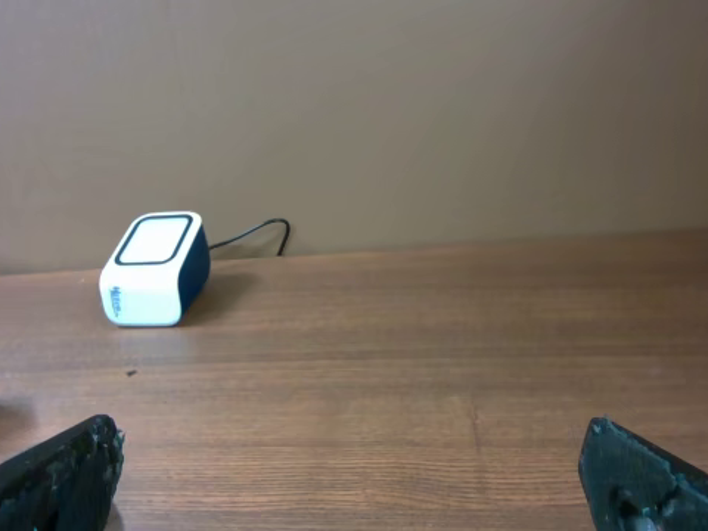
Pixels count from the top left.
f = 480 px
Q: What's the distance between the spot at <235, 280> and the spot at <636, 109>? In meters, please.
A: 0.520 m
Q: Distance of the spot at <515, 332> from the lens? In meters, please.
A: 0.445 m
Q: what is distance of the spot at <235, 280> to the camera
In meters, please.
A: 0.595 m
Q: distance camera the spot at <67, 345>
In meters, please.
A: 0.488 m
